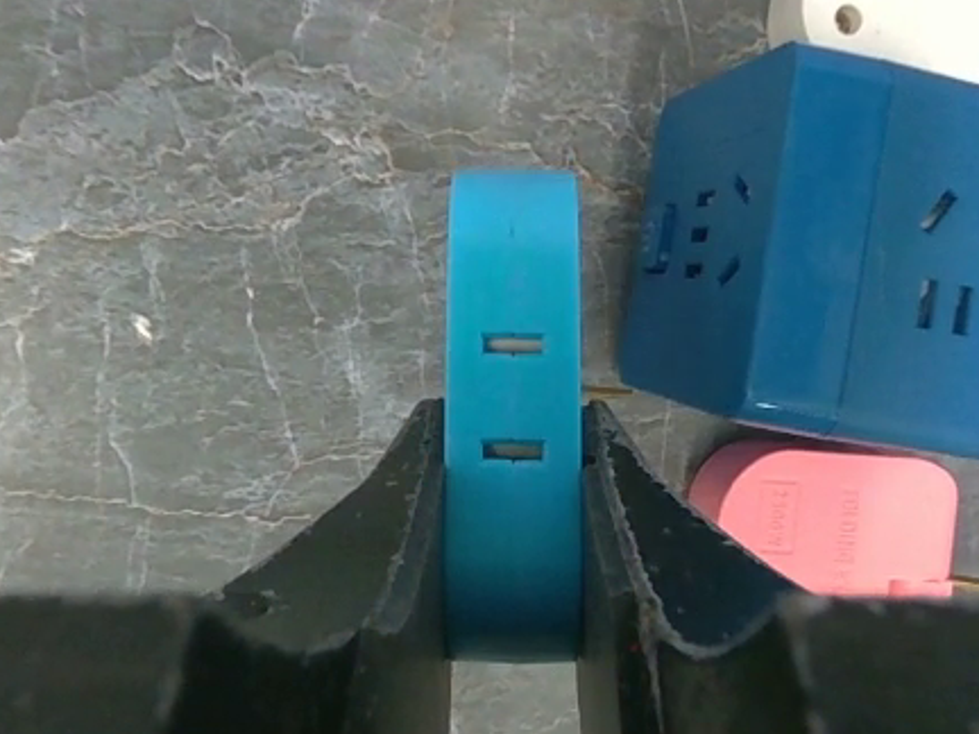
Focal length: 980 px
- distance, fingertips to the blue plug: 6.4 centimetres
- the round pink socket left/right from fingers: Right: 6.4 centimetres
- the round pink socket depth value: 19.5 centimetres
